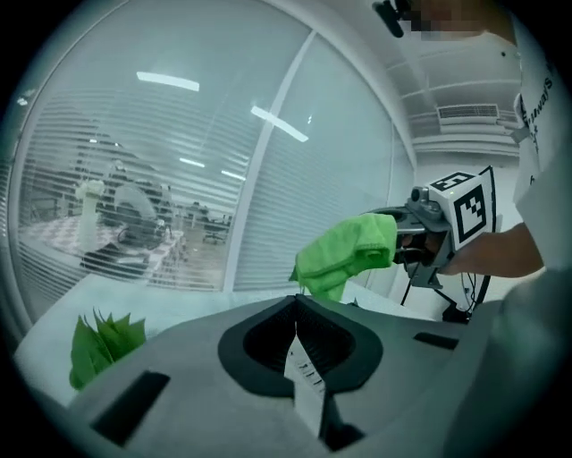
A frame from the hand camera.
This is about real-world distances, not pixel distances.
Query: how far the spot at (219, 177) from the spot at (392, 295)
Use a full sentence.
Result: From the spot at (219, 177) to the spot at (392, 295) it is 239.1 cm.
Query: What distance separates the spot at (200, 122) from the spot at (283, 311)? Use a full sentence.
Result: The 3D distance between the spot at (200, 122) and the spot at (283, 311) comes to 50.9 cm.
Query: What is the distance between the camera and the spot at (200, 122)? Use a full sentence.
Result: The spot at (200, 122) appears at a camera distance of 29.9 cm.
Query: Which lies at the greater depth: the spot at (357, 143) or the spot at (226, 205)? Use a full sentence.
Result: Ranking the spot at (357, 143) and the spot at (226, 205) by depth, the farther comes out as the spot at (357, 143).
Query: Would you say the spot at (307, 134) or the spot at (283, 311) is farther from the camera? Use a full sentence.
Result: As for the spot at (307, 134) and the spot at (283, 311), the farther away is the spot at (307, 134).
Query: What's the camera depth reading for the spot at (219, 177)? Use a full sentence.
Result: The distance from the camera to the spot at (219, 177) comes out to 36.4 cm.
